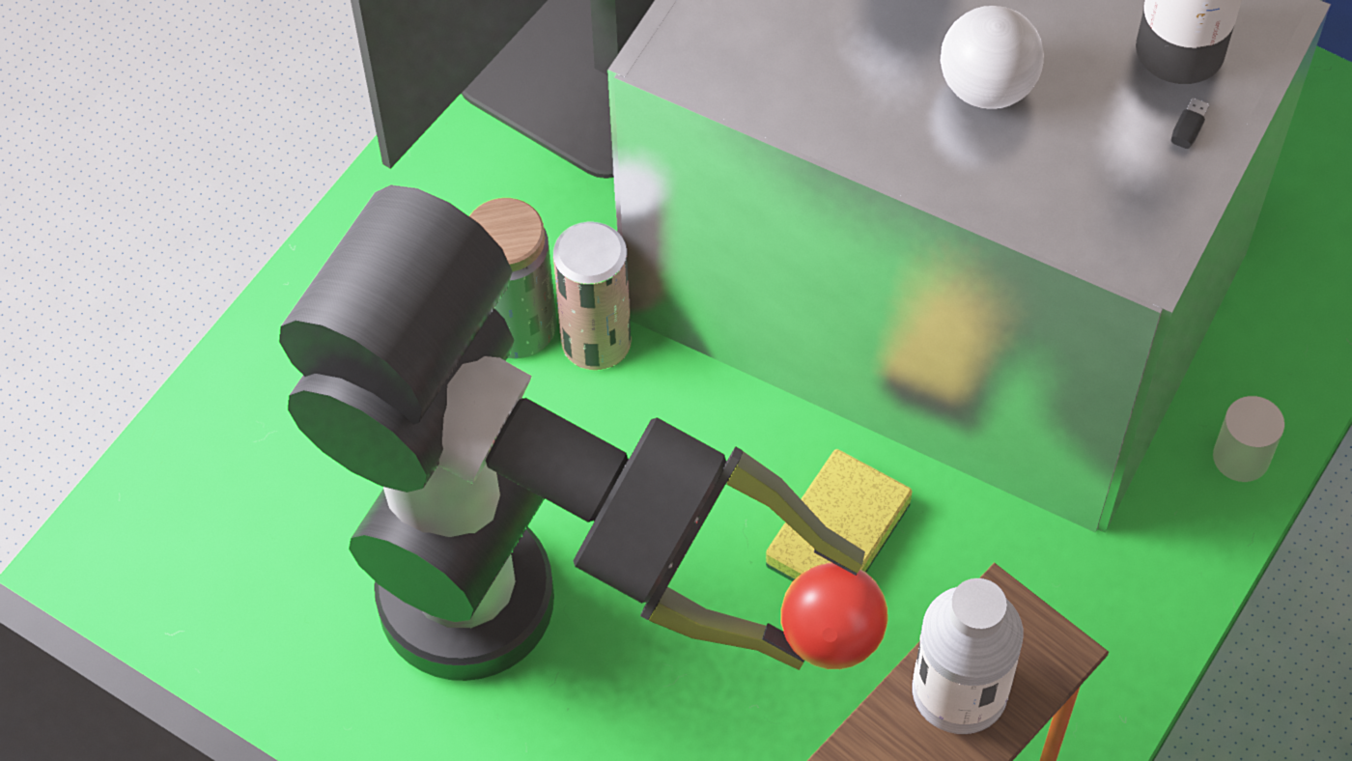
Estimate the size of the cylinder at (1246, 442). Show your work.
Real size: about 6.5 cm
Edges: (1232, 478), (1264, 399)
Apparent size = sqrt((1264 - 1232)^2 + (478 - 399)^2) = 85 px
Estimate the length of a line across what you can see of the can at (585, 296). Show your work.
Real size: about 5.2 cm
Edges: (557, 298), (628, 294)
Apparent size = sqrt((628 - 557)^2 + (298 - 294)^2) = 71 px
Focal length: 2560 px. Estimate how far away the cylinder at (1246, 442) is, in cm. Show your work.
Distance = focal length * real size / apparent size = 2560 * 6.5 / 85 = 195.8 cm
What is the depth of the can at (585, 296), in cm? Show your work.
Distance = focal length * real size / apparent size = 2560 * 5.2 / 71 = 187.5 cm
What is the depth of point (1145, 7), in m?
1.68
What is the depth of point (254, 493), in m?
1.91
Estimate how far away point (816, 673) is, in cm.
183.1
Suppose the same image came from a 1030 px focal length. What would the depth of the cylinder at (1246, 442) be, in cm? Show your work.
Distance = focal length * real size / apparent size = 1030 * 6.5 / 85 = 78.8 cm
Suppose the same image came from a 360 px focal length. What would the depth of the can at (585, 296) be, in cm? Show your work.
Distance = focal length * real size / apparent size = 360 * 5.2 / 71 = 26.4 cm
